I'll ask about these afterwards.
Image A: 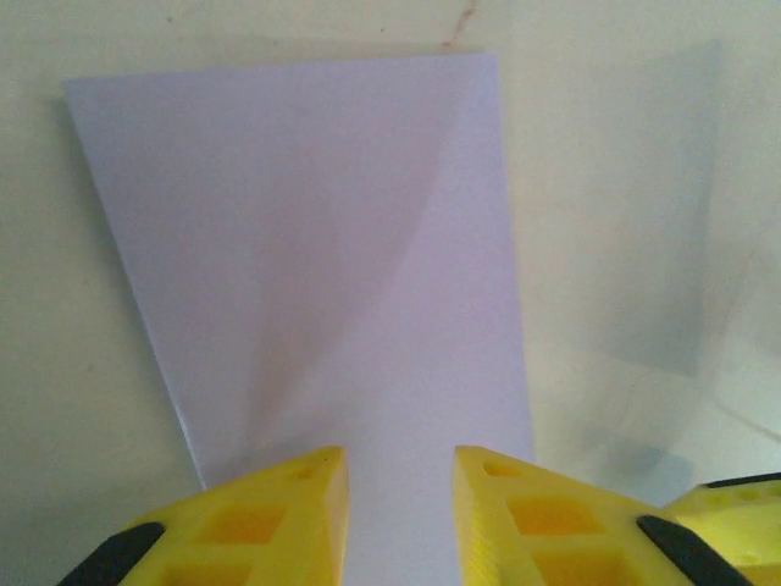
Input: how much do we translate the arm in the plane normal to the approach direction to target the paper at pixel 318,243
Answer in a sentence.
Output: Correction is 17 mm left and 39 mm up.
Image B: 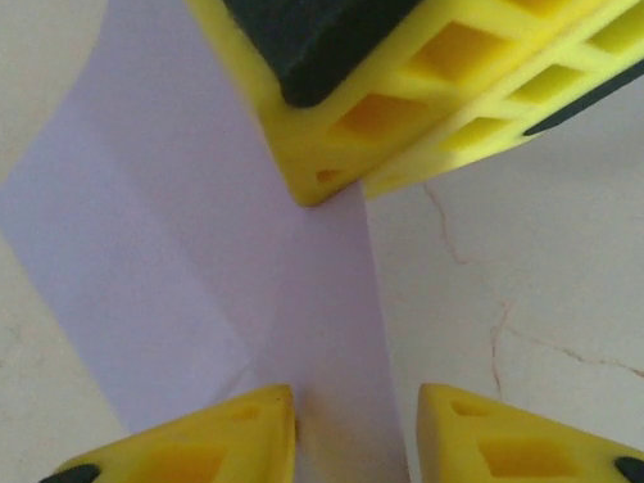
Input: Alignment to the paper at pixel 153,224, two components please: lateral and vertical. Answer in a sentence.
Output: Slide 59 mm left and 7 mm up.
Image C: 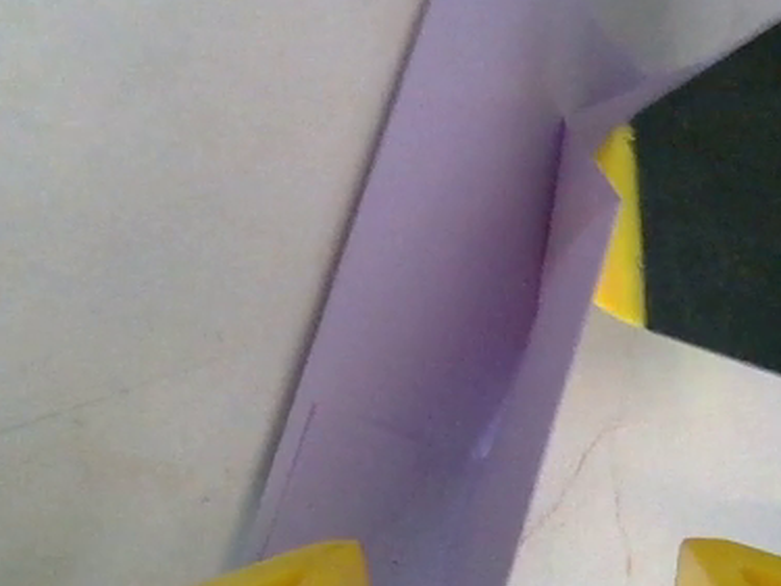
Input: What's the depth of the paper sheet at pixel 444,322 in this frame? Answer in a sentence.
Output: The paper sheet at pixel 444,322 sits about 147 mm away.
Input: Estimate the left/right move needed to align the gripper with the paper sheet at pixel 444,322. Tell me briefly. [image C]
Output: Best guess: 13 mm left.
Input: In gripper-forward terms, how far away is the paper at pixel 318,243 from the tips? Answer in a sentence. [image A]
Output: I'd say 23 mm.
